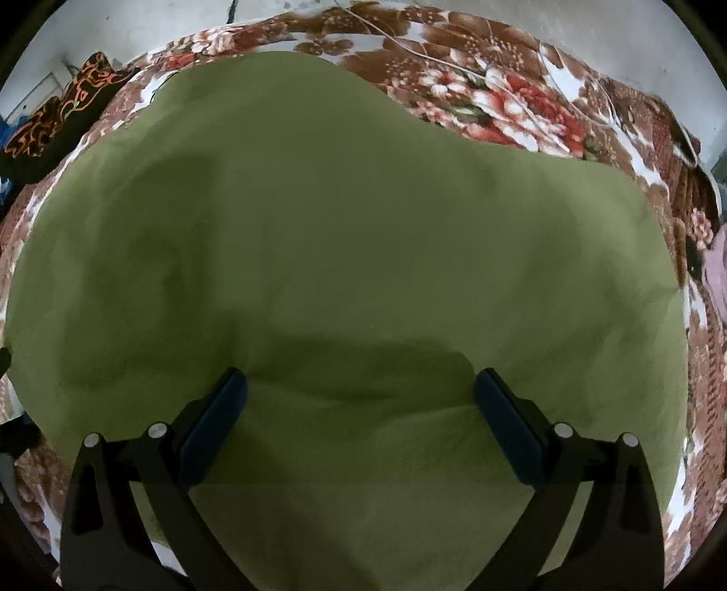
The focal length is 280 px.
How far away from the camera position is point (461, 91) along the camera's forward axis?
0.28 metres

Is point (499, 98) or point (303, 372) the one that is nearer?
point (303, 372)

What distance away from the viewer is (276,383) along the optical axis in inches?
4.45

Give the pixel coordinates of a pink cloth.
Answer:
(716, 273)

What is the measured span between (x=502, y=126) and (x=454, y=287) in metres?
0.28

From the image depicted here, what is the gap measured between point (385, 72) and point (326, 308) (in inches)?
14.04

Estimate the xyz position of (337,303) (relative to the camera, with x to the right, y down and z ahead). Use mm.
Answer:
(-12, 3, 122)

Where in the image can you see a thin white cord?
(455,66)

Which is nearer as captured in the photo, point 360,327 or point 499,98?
point 360,327

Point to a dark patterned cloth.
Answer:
(59, 118)

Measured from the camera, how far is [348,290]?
0.12 metres

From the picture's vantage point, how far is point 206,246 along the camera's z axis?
0.12m

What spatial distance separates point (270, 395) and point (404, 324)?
0.07m

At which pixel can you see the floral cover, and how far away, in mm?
(500, 100), 282 mm

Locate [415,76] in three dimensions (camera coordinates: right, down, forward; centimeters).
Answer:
(6.8, -29.8, 29.0)

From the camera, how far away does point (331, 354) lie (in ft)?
0.39

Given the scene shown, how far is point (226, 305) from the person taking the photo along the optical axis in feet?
0.39

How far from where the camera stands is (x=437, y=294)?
12.6 cm

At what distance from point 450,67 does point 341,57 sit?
16.0 cm

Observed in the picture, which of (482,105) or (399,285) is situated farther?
(482,105)

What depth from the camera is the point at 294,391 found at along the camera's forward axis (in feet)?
0.37
